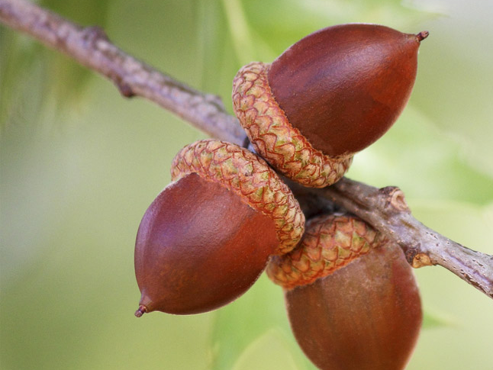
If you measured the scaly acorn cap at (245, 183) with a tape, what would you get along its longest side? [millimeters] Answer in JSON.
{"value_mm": 16}
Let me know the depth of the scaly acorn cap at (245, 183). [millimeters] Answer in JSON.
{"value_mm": 112}
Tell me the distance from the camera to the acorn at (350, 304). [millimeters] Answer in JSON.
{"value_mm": 118}
